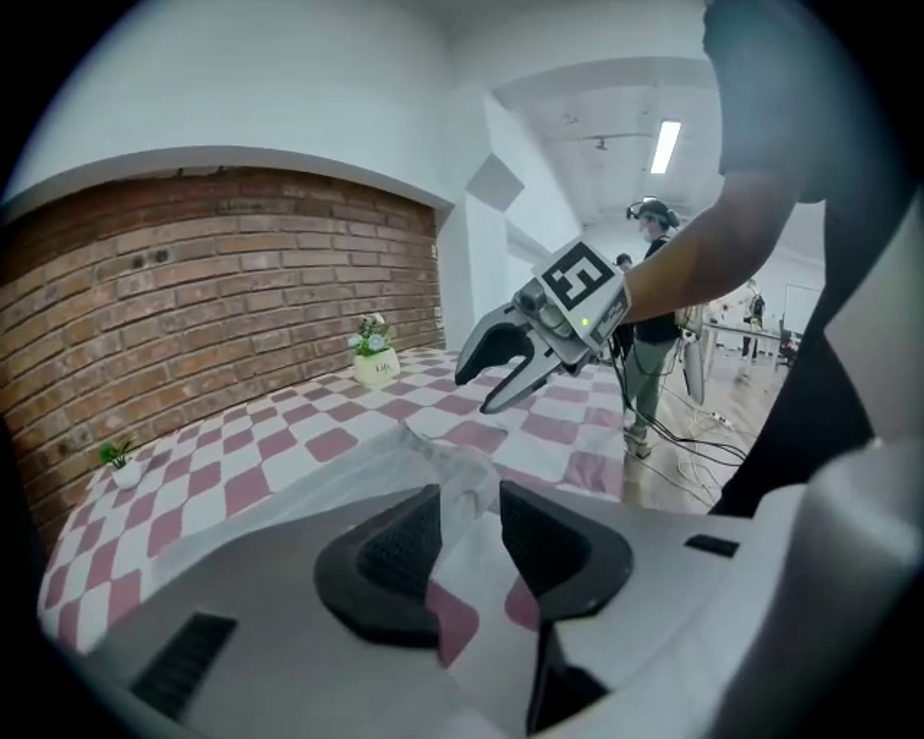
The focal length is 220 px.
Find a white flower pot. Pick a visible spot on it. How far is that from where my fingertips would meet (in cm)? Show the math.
Where the fingertips would meet: pixel (481, 473), depth ~ 11.0 cm
White flower pot: pixel (373, 370), depth ~ 53.7 cm
Ahead = object depth - fingertip depth = 53.7 - 11.0 = 42.7 cm
Right of the fingertips ~ -24.8 cm
Down from the fingertips ~ -6.1 cm
Distance = sqrt(ahead**2 + right**2 + down**2) = sqrt(42.7**2 + (-24.8)**2 + (-6.1)**2) = 49.8 cm
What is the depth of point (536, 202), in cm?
174.2
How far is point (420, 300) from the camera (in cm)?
99.2
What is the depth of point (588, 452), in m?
0.250
